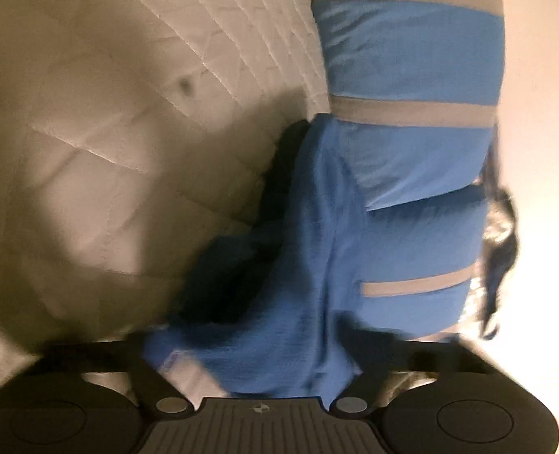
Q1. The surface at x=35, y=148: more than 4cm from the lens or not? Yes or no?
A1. Yes.

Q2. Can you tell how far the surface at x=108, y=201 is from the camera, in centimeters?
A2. Depth: 11.0cm.

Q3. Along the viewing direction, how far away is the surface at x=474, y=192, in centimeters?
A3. It's roughly 48.6cm from the lens.

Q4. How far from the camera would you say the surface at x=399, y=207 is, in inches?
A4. Looks like 19.9in.

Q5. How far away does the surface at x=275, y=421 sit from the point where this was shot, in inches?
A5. Roughly 2.1in from the viewpoint.

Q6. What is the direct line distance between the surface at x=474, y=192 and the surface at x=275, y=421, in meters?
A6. Straight line: 0.580m.

